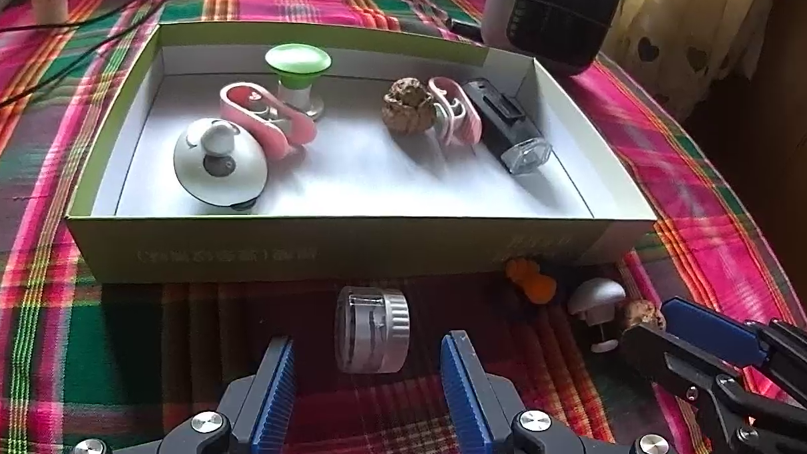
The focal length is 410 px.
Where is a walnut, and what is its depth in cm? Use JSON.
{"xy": [408, 110], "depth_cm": 19.2}
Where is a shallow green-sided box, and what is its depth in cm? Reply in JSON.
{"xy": [404, 219], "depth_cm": 12.5}
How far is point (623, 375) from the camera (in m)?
0.149
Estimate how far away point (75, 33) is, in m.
0.236
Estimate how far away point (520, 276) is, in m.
0.153
